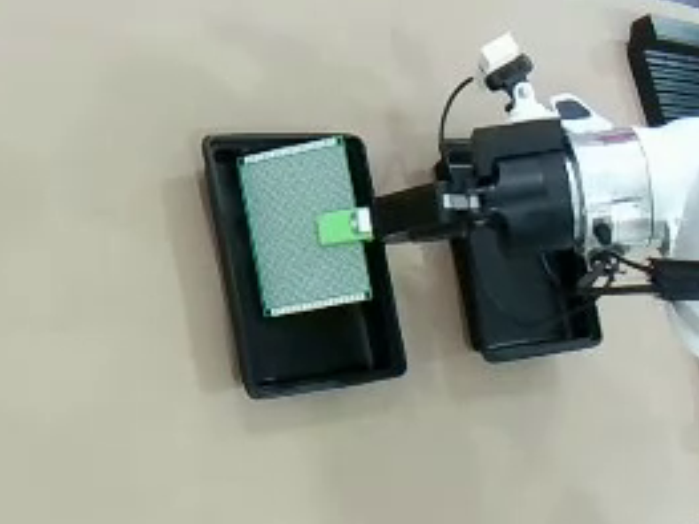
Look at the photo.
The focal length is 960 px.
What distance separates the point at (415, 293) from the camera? about 78.1 centimeters
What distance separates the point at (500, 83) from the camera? about 67.8 centimeters
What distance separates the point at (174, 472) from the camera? about 62.4 centimeters
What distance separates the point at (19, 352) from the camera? about 58.3 centimeters
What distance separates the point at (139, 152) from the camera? about 66.7 centimeters
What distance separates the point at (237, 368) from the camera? about 67.1 centimeters
